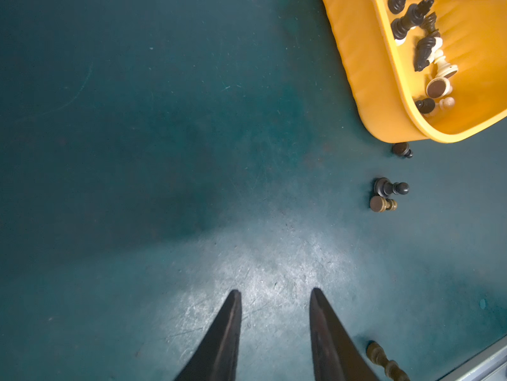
<question>Identify which of the yellow storage box @ (477, 25) and the white pawn @ (445, 105) is farther from the gripper's fingertips. Answer in JSON.</question>
<answer>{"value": "yellow storage box"}</answer>
<question>State which way the black pawn @ (411, 20) must move sideways for it to be horizontally centred in the photo. Answer in JSON.</question>
<answer>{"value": "left"}</answer>
<question>which way should the gripper go, right or left, to give the brown pawn @ (381, 204) more room? Answer in JSON.</question>
<answer>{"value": "left"}</answer>
